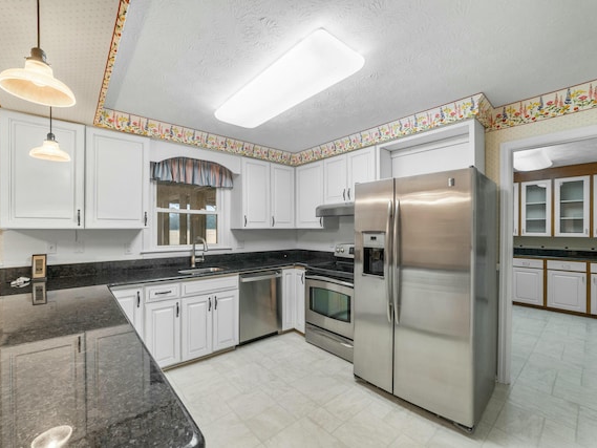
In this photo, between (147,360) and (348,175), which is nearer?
(147,360)

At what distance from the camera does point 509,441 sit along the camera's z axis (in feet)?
6.00

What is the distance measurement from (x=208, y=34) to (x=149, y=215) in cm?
209

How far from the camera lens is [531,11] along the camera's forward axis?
1.43 m

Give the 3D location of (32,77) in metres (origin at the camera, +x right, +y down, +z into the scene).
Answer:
(-0.93, -0.51, 0.96)

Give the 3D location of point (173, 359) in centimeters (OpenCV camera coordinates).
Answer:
(-120, 129, 264)

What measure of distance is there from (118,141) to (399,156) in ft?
9.47

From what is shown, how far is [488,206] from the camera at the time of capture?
220 centimetres

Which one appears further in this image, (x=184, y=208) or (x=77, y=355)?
(x=184, y=208)

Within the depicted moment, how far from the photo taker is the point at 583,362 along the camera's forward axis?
112 inches

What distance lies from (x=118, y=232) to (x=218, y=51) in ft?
6.86

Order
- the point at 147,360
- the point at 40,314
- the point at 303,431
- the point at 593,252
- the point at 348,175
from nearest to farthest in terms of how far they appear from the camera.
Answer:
the point at 147,360 < the point at 40,314 < the point at 303,431 < the point at 348,175 < the point at 593,252

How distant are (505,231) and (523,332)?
2140 mm

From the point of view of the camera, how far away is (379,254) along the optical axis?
2399 mm

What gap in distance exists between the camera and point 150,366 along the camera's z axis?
35.1 inches

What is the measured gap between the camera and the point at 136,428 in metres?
0.60

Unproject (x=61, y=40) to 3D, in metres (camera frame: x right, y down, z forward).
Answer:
(-1.16, -0.90, 1.34)

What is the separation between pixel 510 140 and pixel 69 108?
3659mm

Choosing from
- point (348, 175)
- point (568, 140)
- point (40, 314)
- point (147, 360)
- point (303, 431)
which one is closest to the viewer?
point (147, 360)

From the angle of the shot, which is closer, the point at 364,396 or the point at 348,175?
the point at 364,396

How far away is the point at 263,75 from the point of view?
72.9 inches

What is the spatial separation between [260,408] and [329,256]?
222cm

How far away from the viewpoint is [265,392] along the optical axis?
7.56 ft
